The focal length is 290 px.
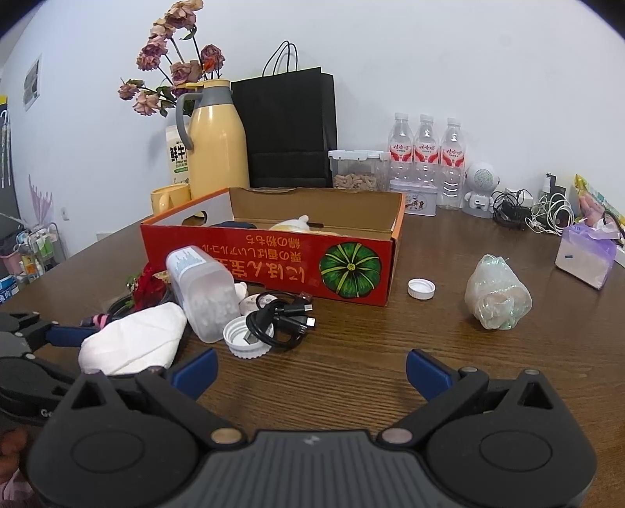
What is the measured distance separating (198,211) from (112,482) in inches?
18.45

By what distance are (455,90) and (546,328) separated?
1.955 feet

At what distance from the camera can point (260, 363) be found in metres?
0.218

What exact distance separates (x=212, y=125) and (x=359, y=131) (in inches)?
14.06

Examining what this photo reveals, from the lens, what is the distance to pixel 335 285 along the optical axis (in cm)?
28.3

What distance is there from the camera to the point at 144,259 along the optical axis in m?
0.416

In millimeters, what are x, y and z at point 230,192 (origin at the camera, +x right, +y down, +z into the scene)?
(-159, -172, 522)

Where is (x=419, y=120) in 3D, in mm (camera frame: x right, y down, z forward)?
(256, -392, 591)

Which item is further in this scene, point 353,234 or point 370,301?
point 353,234

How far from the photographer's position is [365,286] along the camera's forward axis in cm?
27.2

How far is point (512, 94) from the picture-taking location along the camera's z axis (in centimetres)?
46.9

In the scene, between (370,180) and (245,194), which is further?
(370,180)

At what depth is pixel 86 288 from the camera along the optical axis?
13.32 inches

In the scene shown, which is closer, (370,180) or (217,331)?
(217,331)

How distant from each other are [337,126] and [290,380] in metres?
0.661

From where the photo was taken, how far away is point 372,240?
0.248 m

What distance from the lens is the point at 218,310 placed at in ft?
0.755
